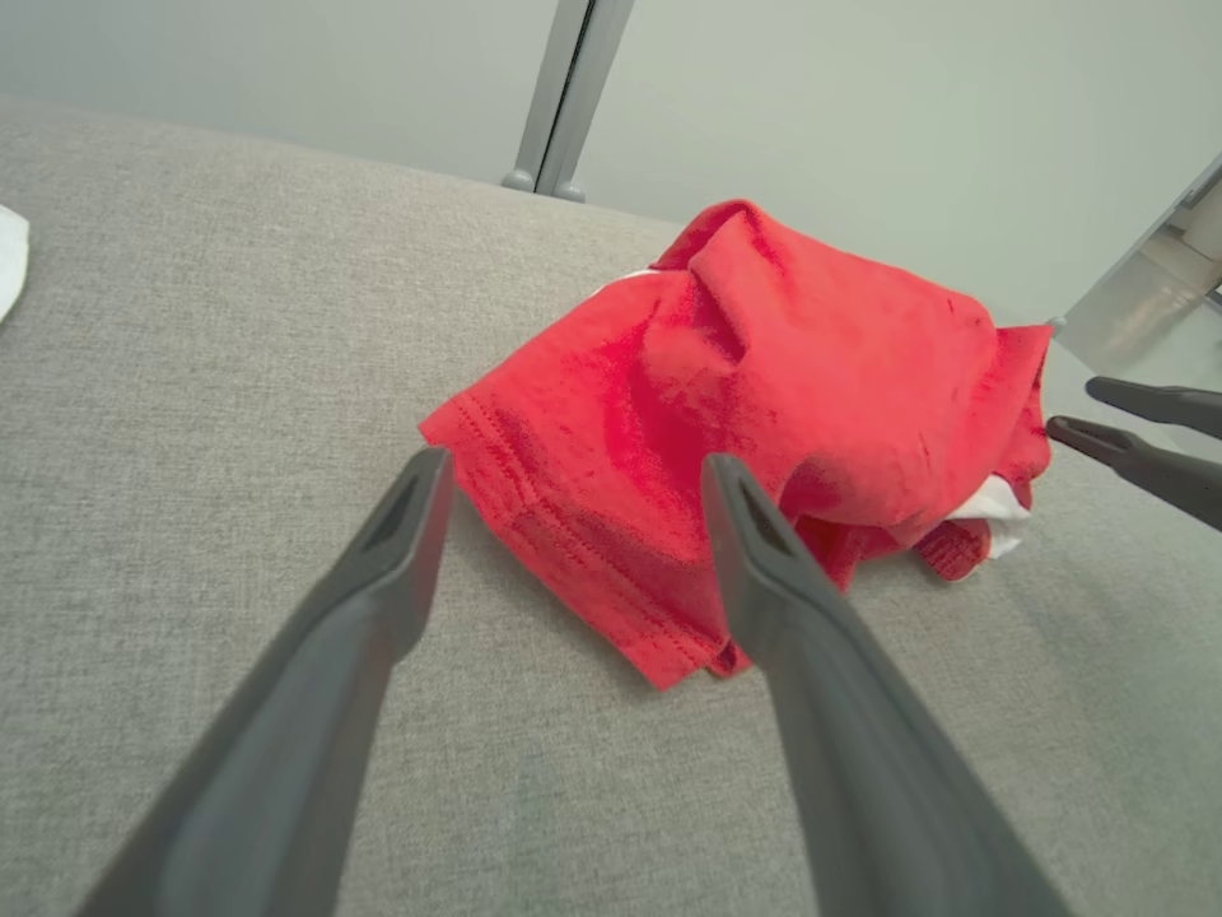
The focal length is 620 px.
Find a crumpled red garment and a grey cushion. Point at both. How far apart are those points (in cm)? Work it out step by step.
Crumpled red garment: at (763, 383), depth ≈ 16.6 cm
Grey cushion: at (190, 317), depth ≈ 21.8 cm
Difference in the image plane ≈ 18.7 cm
Depth difference = 21.8 - 16.6 = 5.2 cm
Total distance = √(difference in the image plane² + depth difference²) = √(18.7² + 5.2²) = 19.4 cm
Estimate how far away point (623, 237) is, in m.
0.39
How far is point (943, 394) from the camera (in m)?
0.20
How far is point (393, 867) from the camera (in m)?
0.14
